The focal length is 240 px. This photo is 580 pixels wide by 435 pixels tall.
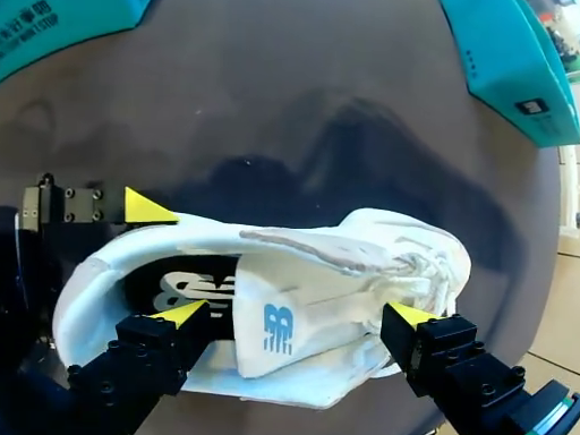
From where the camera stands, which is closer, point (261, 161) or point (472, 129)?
point (261, 161)

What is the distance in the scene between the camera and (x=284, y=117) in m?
0.178

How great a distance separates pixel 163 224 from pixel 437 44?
14.74 inches

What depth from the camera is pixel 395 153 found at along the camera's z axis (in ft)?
0.665

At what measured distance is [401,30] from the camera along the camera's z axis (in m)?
0.199

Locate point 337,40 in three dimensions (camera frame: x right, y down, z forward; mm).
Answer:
(44, -174, 183)

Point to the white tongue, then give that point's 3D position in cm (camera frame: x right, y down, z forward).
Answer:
(282,326), at (-0.3, 4.7, 9.5)

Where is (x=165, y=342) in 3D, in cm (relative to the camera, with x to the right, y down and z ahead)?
(-4.3, 4.3, 6.6)

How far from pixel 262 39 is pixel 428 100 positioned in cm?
18.7

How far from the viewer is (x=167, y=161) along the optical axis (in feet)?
0.525

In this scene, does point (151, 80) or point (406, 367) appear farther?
point (151, 80)

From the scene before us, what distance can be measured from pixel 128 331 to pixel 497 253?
424 mm

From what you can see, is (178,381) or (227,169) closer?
(178,381)

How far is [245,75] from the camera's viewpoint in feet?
0.552

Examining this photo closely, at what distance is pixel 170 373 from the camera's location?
0.063m

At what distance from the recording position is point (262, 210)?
0.587ft

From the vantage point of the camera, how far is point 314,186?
0.187m

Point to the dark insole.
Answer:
(186, 286)

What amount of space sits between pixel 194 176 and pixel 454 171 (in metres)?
0.267
